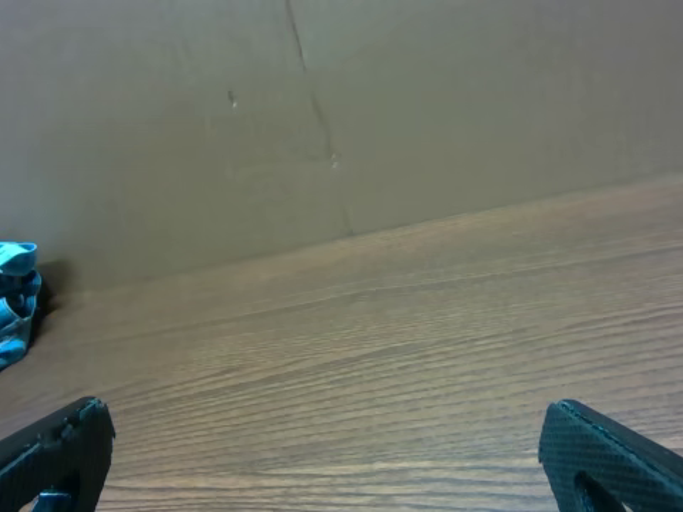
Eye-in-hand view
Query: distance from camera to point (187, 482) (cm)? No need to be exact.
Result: 33 centimetres.
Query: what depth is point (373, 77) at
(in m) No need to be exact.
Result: Depth: 0.55 metres.
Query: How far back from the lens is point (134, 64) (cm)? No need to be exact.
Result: Looks like 56 centimetres.
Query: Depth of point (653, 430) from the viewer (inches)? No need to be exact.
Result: Depth: 11 inches.
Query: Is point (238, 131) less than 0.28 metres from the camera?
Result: Nope
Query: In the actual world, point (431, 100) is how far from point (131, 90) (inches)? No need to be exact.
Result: About 15 inches.
